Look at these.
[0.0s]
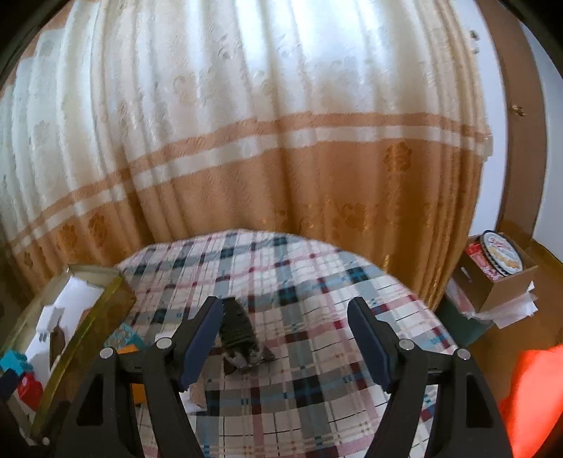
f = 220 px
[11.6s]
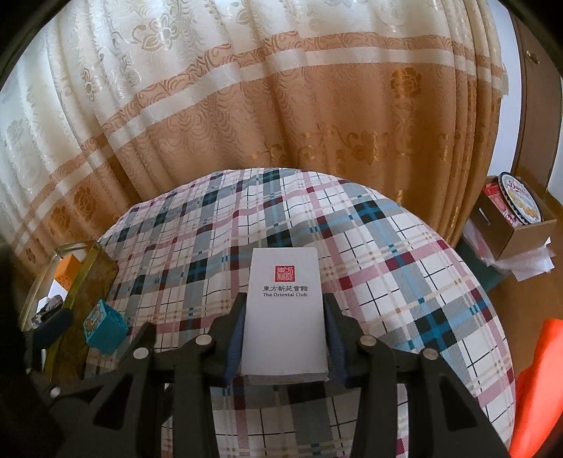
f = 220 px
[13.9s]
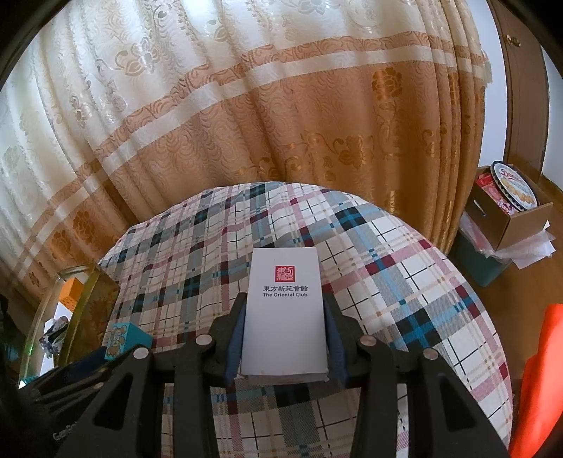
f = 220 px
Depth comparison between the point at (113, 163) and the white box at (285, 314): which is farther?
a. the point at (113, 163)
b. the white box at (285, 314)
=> a.
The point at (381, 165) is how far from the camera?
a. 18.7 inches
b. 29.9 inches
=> a.
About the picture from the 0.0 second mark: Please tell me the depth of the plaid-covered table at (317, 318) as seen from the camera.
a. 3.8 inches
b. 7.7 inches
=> b.
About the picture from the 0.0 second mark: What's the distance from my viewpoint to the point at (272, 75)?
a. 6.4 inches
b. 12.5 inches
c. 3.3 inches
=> b.
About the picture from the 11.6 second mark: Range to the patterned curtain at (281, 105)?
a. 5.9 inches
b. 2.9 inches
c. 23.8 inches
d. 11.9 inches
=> d.
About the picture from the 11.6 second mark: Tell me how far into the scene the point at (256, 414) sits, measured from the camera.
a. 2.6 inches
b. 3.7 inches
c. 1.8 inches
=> b.
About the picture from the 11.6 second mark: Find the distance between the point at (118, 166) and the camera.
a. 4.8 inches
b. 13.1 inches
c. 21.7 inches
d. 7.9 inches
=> b.
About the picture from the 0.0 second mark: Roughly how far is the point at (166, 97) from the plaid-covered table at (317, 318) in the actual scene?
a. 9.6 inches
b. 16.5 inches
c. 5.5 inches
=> b.
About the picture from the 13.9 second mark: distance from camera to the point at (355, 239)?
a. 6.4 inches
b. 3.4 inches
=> a.
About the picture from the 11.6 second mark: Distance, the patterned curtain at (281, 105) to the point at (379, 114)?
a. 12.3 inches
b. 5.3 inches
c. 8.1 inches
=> c.
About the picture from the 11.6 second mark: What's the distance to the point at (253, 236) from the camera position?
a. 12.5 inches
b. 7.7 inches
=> b.
